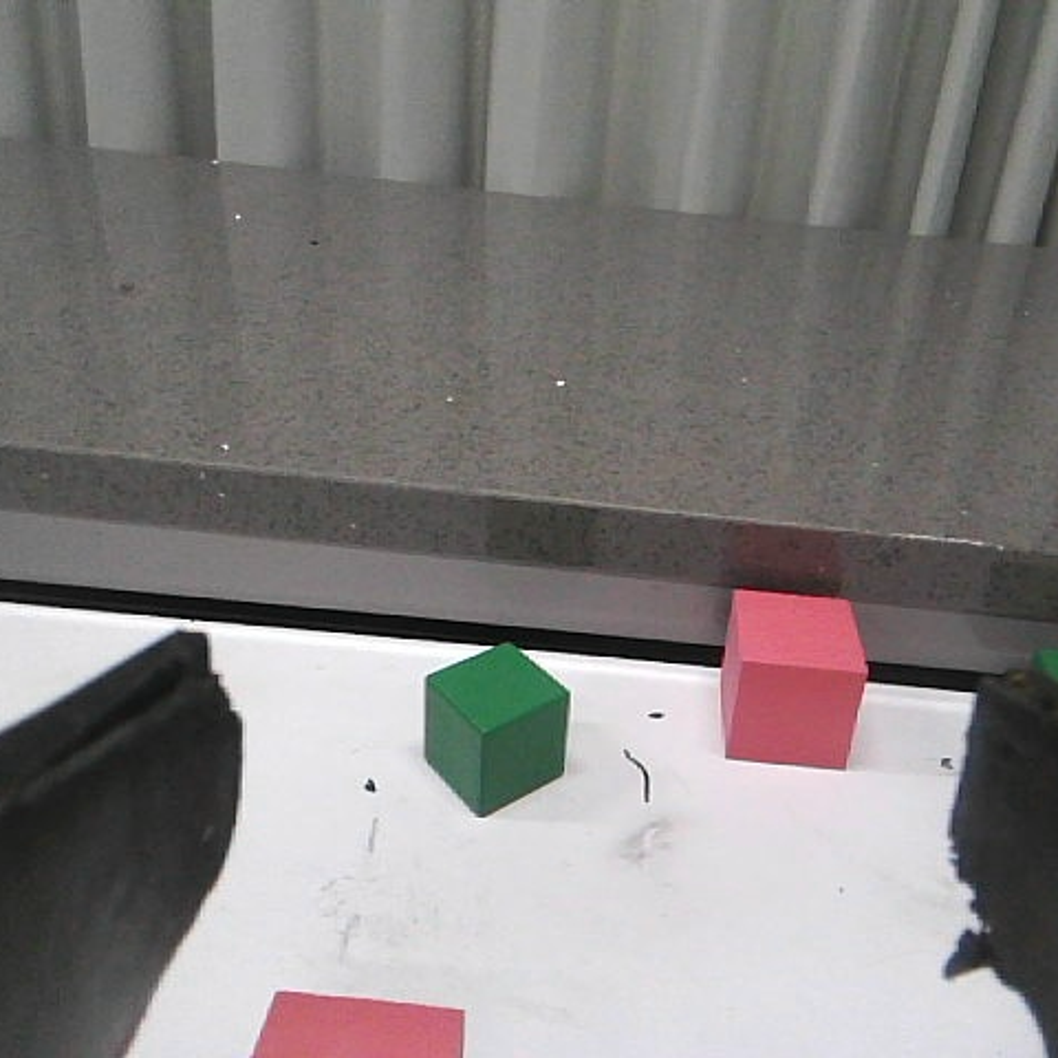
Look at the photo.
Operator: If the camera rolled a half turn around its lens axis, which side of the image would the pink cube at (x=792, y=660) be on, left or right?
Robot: Left.
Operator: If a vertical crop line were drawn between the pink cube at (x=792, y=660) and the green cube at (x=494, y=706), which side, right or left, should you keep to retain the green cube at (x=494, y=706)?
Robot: Left.
